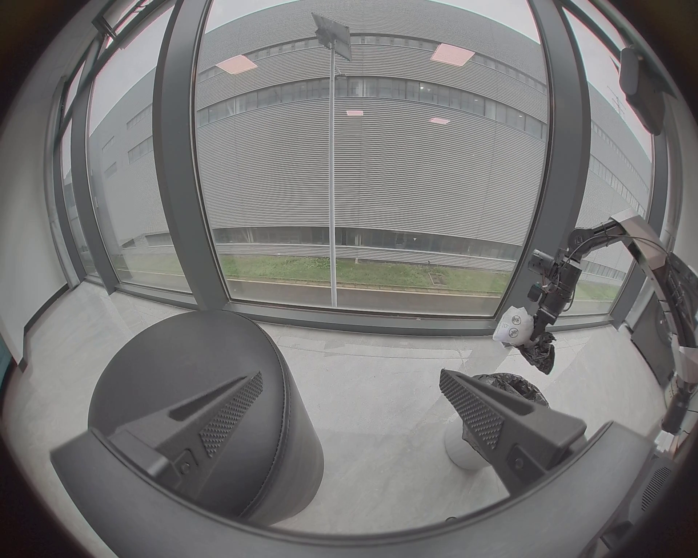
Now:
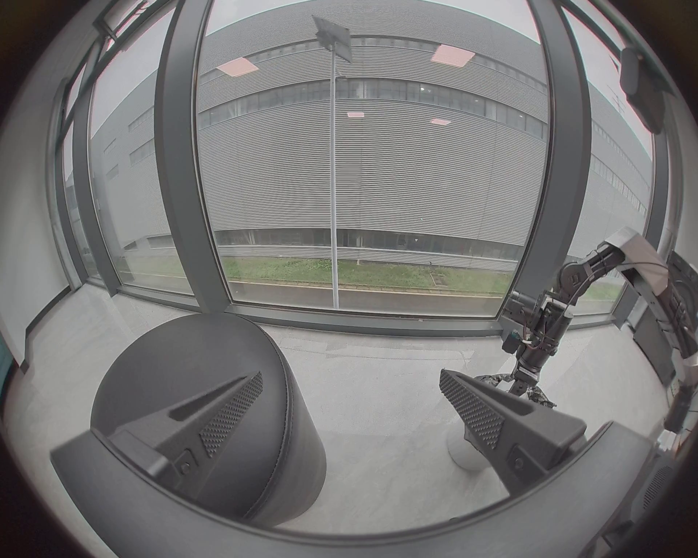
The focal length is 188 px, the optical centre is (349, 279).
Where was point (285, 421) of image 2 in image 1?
[283, 420]
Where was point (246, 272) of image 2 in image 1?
[244, 270]
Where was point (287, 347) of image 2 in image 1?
[284, 345]
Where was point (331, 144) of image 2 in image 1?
[329, 142]
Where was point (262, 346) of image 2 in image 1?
[260, 344]
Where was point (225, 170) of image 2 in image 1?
[224, 168]
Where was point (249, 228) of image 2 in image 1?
[248, 226]
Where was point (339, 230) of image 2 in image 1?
[338, 229]
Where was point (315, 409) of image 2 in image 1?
[313, 408]
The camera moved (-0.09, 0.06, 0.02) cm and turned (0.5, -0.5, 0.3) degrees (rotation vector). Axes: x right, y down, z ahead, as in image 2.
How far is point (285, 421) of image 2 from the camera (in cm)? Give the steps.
Same point in image 1: (283, 420)
Lens distortion: too large to triangulate
Depth by eye ≈ 14.5 cm
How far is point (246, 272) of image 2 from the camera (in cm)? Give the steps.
Same point in image 1: (244, 270)
Lens distortion: too large to triangulate
Depth by eye ≈ 77.6 cm
